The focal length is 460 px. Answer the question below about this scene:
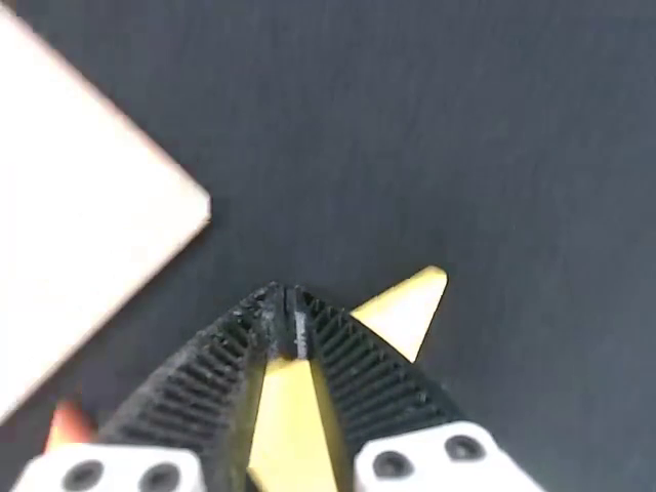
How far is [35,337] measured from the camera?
3.86 inches

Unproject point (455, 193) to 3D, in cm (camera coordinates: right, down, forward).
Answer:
(3.8, -1.3, 13.4)

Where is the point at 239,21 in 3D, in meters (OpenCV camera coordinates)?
(-0.018, -0.049, 0.104)

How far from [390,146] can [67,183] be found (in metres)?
0.076

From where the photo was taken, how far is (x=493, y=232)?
14.1 cm

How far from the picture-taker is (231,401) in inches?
3.54

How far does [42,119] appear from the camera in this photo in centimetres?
9.2

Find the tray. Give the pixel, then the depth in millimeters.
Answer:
[92, 245], 99 millimeters

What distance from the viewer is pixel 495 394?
6.09 inches

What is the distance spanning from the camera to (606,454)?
7.26 inches

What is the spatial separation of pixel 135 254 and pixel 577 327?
5.75 inches

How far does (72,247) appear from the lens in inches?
3.84

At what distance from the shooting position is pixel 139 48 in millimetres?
98

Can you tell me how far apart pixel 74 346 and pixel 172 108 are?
5.6cm

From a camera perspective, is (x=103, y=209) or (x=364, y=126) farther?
(x=364, y=126)

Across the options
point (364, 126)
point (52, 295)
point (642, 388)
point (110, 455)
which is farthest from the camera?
point (642, 388)

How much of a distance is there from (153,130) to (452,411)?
0.277 feet

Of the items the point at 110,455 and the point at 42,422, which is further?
the point at 42,422
